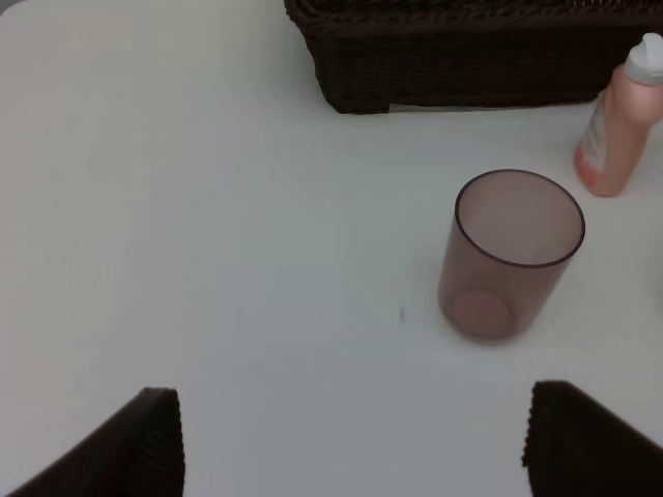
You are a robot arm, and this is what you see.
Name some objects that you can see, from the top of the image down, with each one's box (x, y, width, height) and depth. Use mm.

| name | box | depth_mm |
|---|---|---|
| dark brown wicker basket | [286, 0, 377, 114] | 470 |
| pink bottle | [574, 33, 89, 164] | 441 |
| translucent brown cup | [438, 170, 147, 171] | 377 |

